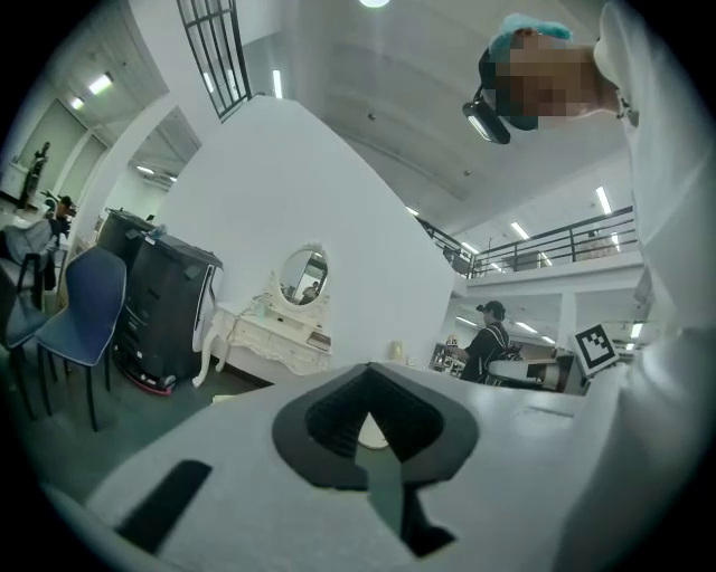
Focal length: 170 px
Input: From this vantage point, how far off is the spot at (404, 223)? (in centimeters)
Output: 192.3 centimeters
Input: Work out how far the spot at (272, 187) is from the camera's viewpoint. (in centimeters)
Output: 159.0 centimeters
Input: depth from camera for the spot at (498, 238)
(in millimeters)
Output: 4914 millimeters
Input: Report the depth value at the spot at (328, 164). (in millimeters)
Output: 1769 millimeters
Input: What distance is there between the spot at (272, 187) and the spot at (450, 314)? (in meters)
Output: 4.833 meters
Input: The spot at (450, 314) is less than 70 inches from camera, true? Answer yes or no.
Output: no
